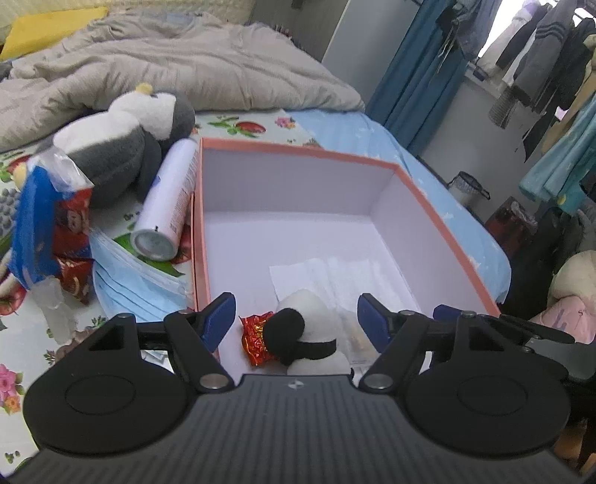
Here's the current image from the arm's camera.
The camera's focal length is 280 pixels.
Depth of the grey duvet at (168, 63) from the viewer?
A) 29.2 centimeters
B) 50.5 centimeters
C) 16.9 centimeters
B

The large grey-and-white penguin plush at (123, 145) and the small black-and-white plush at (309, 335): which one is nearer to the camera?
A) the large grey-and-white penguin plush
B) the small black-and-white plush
B

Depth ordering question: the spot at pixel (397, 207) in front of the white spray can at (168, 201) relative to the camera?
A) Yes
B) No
B

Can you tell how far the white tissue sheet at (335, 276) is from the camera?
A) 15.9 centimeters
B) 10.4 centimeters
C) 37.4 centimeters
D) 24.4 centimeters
C

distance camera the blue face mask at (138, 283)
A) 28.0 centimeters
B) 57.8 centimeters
A

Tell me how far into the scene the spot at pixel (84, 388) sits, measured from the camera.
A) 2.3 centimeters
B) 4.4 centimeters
B

